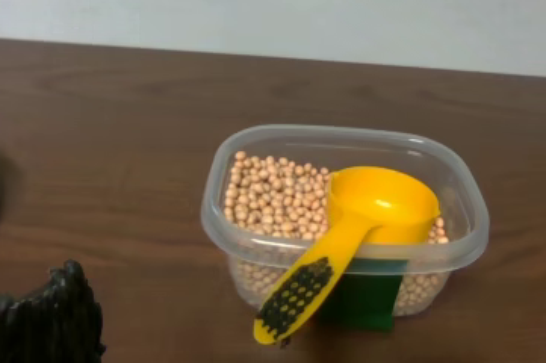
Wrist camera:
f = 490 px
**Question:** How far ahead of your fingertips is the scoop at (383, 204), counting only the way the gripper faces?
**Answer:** 18.0 centimeters

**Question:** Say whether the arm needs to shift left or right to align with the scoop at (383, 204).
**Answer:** right

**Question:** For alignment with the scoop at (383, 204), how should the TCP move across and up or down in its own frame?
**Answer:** 3.1 centimeters to the right, 8.8 centimeters down

